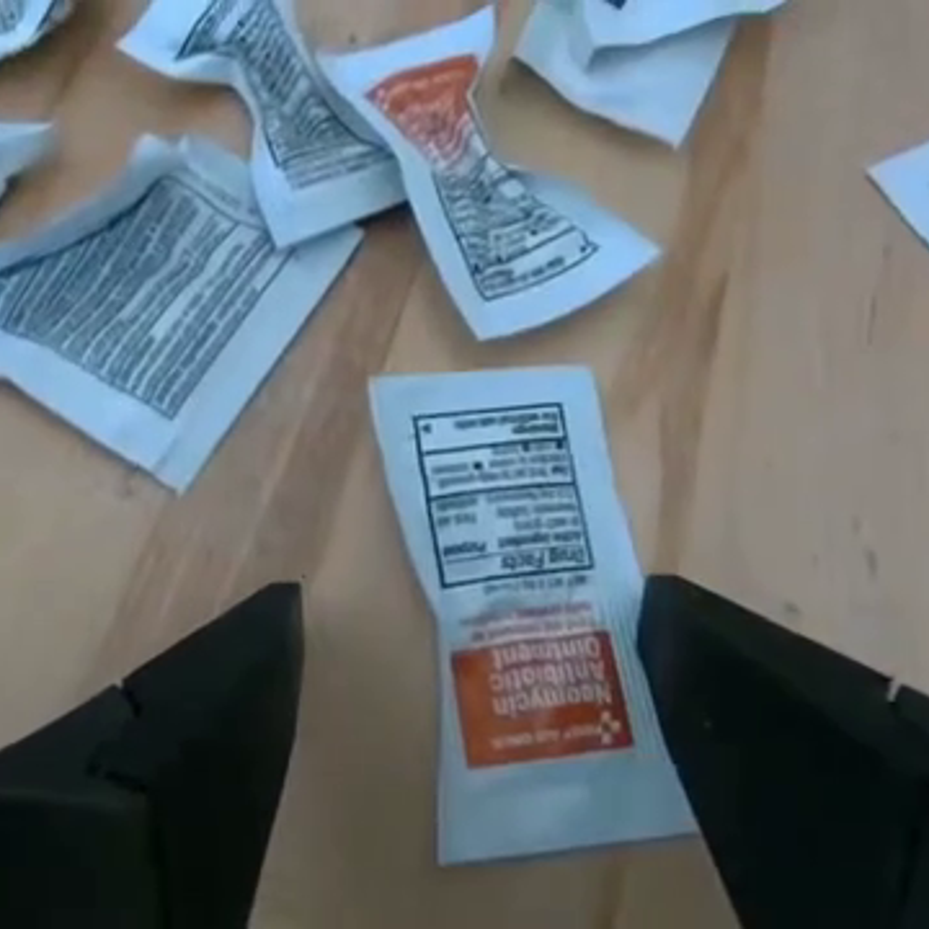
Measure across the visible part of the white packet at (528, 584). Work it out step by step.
Real span: about 6.5 cm
Edge pixels: (497, 373), (568, 847)
Span in the image = sqrt((568 - 497)^2 + (847 - 373)^2) = 479 px
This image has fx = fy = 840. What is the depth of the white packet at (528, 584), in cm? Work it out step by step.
Distance from the camera = focal length * real span / span in the image = 840 * 6.5 / 479 = 11.4 cm
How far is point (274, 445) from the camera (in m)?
0.12
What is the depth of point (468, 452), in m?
0.12
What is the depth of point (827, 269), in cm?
13.0
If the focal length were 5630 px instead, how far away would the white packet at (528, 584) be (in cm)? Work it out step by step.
Distance from the camera = focal length * real span / span in the image = 5630 * 6.5 / 479 = 76.4 cm
